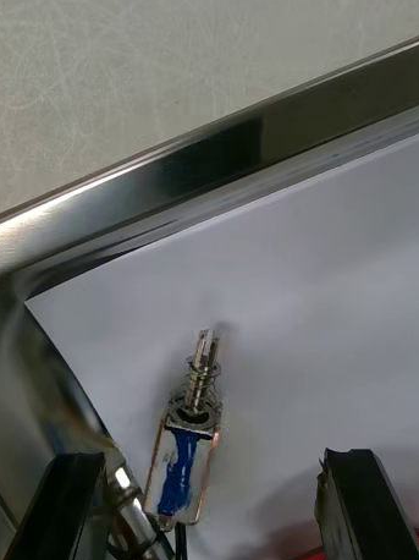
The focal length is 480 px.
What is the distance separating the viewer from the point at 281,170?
9.3 centimetres

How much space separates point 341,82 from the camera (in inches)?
3.37

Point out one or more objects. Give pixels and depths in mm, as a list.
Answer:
- metal tray (242, 141): 88 mm

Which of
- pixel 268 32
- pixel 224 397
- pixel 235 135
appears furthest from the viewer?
pixel 224 397

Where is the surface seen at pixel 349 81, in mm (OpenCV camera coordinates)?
(26, -37, 85)

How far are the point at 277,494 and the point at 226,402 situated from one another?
0.034 meters

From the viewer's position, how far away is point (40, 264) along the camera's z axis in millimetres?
97

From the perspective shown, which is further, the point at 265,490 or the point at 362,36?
the point at 265,490

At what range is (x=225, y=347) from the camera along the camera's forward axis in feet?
0.432

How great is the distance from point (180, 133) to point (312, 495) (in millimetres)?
110

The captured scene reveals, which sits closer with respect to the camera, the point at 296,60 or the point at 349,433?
the point at 296,60

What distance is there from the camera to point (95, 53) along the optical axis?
0.369ft

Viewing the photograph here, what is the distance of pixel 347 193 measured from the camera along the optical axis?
0.120 m

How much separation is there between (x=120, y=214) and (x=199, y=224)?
32 millimetres

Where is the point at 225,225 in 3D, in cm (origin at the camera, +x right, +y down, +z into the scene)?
(0.4, -1.4, 12.2)

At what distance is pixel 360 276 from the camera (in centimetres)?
12.7

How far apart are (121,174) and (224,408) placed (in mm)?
76

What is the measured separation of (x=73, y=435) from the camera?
0.133 m
